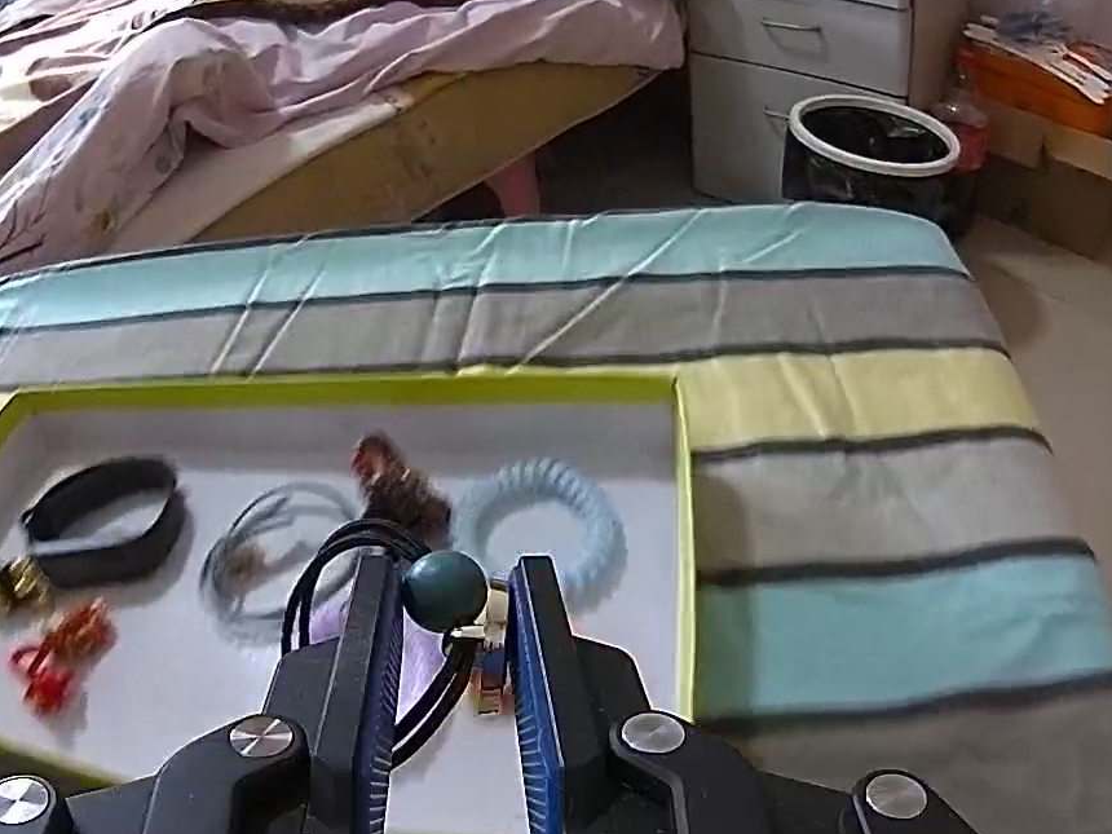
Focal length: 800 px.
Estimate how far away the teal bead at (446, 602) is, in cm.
12.0
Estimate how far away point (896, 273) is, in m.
0.311
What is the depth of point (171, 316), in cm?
39.4
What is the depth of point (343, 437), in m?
0.289
